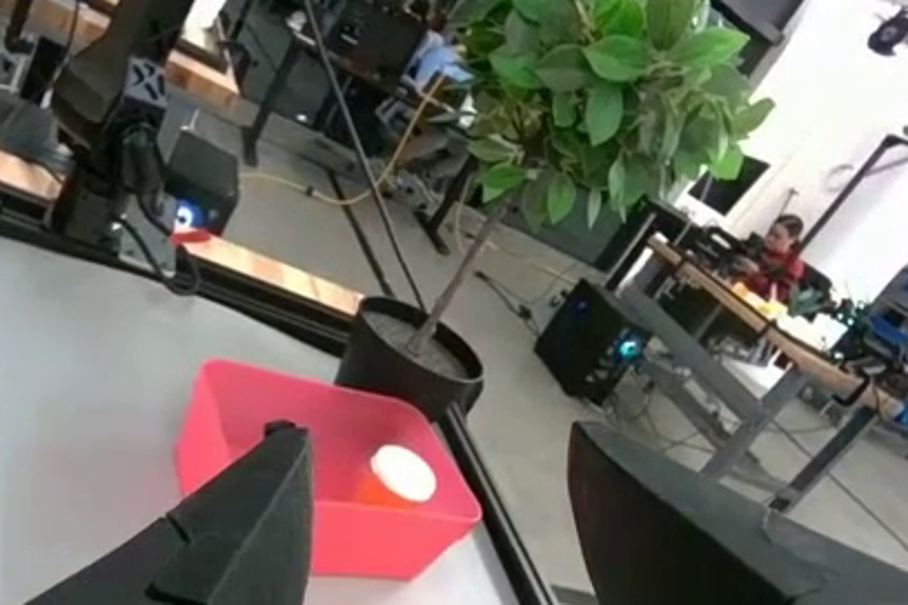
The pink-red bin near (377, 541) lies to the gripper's left.
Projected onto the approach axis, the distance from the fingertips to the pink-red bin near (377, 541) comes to 27.3 centimeters.
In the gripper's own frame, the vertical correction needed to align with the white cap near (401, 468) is 19.1 centimeters down.
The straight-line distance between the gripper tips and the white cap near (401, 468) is 36.9 centimeters.
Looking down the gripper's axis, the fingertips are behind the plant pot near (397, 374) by 40.9 centimeters.
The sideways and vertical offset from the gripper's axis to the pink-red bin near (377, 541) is 2.0 centimeters to the left and 21.7 centimeters down.
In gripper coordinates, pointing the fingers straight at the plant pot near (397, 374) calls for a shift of 0.7 centimeters to the left and 16.5 centimeters down.
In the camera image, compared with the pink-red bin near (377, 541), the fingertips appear higher.
